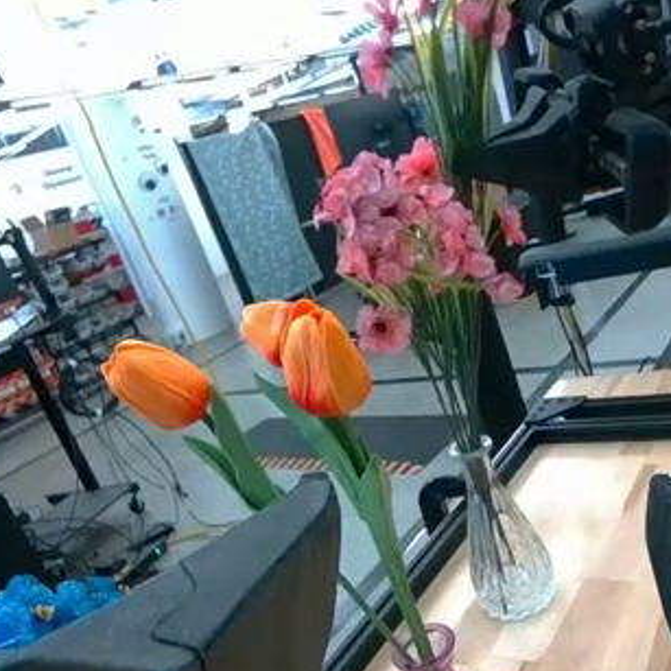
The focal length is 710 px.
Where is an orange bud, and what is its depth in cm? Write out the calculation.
Position in the image: (156, 381)
Edge pixels: (111, 352), (204, 414)
Apparent span = √((204 - 111)² + (414 - 352)²) = 112 px
Real span ≈ 4.6 cm
Depth = focal length · real span / apparent span = 710 · 4.6 / 112 = 29.2 cm
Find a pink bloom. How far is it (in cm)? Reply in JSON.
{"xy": [501, 287], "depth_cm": 42.3}
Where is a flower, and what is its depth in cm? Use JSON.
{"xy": [385, 322], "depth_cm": 41.6}
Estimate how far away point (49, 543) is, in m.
2.99
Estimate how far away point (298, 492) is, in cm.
9.8
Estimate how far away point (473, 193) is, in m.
0.45
